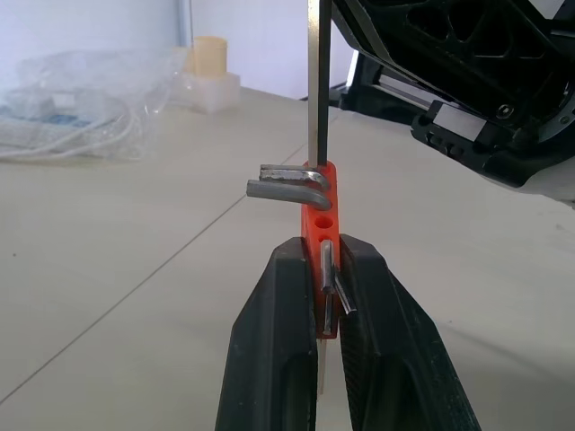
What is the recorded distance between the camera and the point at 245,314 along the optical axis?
0.220 ft

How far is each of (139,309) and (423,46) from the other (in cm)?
25.9

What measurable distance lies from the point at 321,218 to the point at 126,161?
16.94 inches

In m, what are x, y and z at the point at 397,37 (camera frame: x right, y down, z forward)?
(0.023, -0.038, 0.075)

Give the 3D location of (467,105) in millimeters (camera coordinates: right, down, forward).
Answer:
(49, -30, 96)

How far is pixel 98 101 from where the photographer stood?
50.6cm

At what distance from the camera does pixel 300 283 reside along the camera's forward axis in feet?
0.232

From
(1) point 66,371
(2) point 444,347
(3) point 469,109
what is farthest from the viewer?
(1) point 66,371

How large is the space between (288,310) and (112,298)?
0.828 ft

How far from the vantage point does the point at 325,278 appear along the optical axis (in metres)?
0.077

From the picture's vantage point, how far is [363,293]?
0.069 meters

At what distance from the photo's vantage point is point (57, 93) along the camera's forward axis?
50.3 cm

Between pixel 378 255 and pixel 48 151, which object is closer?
pixel 378 255

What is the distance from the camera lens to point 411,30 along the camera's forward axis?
75mm

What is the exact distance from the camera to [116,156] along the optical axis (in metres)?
0.462

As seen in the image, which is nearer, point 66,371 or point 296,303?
point 296,303

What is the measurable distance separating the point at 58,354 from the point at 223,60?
562 mm

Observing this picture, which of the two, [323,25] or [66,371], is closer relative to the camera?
[323,25]

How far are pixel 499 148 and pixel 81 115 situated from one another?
0.527 m

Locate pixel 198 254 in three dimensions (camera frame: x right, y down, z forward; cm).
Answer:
(-8.2, 3.5, 32.1)

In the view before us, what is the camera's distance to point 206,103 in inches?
25.02

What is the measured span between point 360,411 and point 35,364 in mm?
245

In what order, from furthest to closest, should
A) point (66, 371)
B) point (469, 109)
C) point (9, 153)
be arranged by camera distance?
point (9, 153) > point (66, 371) > point (469, 109)
